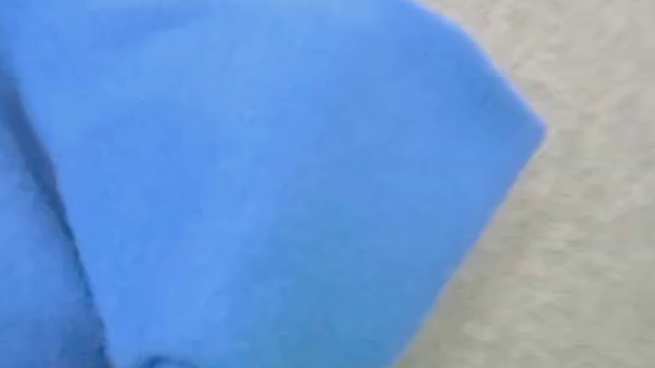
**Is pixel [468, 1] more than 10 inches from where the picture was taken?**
no

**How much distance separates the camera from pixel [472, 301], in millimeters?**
128 millimeters

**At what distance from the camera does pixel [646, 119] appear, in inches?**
6 inches

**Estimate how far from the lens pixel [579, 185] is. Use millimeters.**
142 millimeters

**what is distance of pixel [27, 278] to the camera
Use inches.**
4 inches

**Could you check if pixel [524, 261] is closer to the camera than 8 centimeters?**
no

